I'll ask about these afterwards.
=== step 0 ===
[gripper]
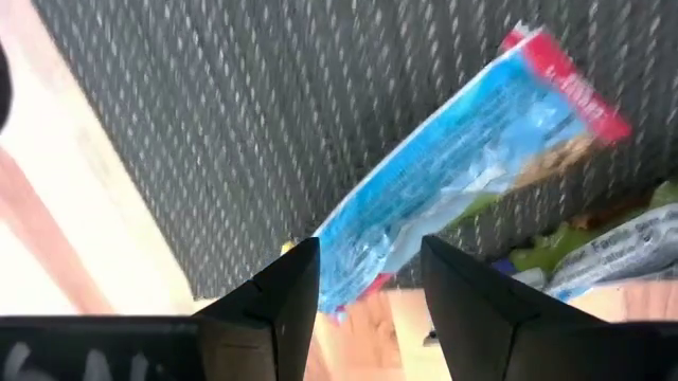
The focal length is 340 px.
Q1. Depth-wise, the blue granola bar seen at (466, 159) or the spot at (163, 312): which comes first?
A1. The blue granola bar seen at (466, 159)

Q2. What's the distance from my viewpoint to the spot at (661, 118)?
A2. About 10.4 cm

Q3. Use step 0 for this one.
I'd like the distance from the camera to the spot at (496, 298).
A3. About 6.6 cm

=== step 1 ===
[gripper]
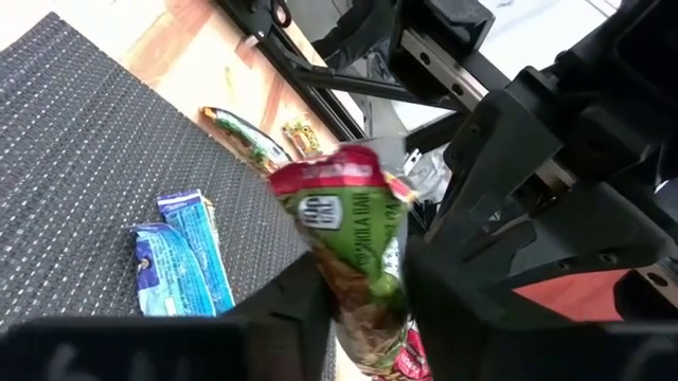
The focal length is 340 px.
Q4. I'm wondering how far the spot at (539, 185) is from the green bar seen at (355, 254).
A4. About 9.6 cm

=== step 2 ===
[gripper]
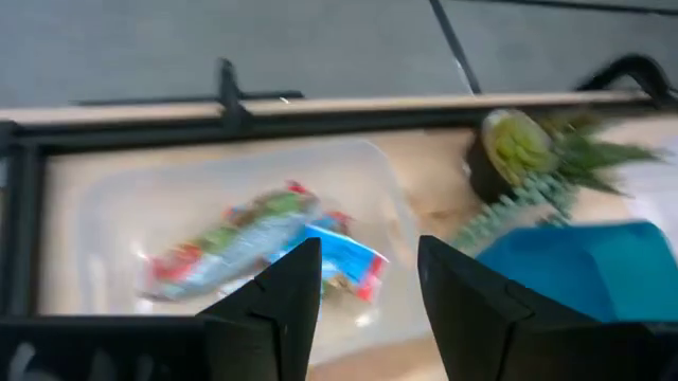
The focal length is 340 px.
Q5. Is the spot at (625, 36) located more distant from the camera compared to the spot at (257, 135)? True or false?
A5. True

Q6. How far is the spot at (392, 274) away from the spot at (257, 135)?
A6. About 17.7 cm

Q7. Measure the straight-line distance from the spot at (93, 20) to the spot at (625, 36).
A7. About 311.1 cm

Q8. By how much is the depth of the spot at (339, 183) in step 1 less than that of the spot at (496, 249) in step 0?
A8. 7.0 cm

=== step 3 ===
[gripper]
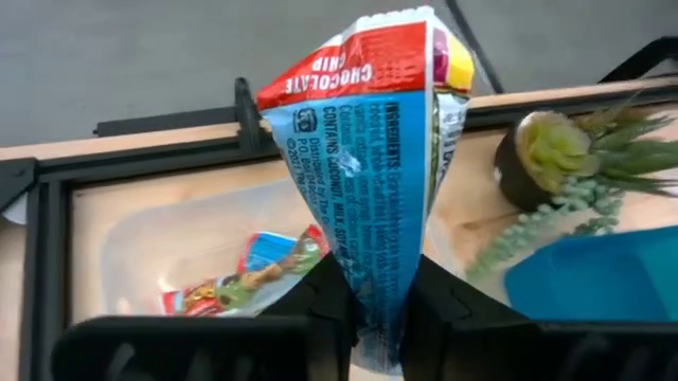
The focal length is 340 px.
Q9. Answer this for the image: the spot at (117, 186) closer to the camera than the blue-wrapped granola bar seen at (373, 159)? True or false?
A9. False

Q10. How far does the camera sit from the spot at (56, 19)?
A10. About 130.3 cm

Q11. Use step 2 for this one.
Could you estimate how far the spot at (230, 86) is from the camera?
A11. About 30.7 cm

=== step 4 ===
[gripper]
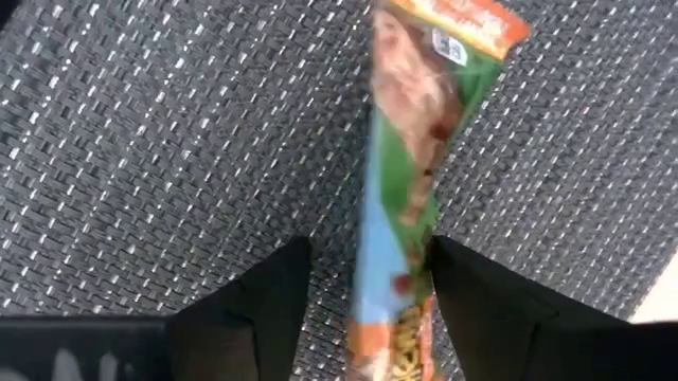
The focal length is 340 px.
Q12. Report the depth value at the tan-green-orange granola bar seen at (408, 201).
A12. About 9.4 cm

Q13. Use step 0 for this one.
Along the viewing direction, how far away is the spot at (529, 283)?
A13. About 12.5 cm

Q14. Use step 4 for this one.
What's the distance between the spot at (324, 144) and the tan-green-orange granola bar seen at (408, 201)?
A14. About 3.1 cm

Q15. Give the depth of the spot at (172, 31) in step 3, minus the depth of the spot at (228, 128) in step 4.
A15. 129.5 cm

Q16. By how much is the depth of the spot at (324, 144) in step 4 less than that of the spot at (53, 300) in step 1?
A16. 8.2 cm

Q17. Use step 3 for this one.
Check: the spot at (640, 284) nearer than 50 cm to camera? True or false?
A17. True

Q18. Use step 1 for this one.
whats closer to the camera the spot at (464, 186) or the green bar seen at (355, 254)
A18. The green bar seen at (355, 254)

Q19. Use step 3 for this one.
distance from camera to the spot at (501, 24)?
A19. About 188.1 cm

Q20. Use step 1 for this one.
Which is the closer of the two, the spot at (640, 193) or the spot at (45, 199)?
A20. The spot at (640, 193)

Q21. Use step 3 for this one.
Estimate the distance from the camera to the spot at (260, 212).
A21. About 29.1 cm

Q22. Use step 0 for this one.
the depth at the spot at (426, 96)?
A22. About 11.7 cm

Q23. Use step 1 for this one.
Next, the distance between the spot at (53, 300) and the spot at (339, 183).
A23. About 20.6 cm

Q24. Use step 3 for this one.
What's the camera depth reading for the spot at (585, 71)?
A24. About 185.9 cm

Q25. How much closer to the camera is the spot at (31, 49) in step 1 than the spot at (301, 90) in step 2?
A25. 120.6 cm

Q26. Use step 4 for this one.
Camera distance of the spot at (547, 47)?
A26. About 11.3 cm

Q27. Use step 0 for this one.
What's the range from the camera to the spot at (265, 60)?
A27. About 12.4 cm

